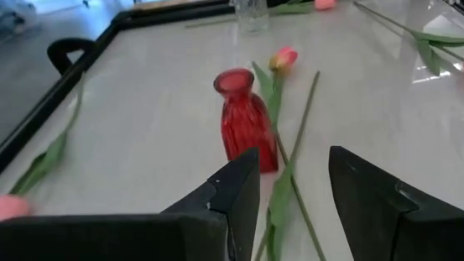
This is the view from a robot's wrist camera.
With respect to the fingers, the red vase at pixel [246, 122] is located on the left.
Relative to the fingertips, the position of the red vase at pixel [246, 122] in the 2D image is higher.
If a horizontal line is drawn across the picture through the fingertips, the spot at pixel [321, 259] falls below it.
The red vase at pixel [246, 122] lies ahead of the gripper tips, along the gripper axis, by 5.8 inches.
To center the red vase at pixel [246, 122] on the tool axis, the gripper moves 1.3 inches left and 1.7 inches down.
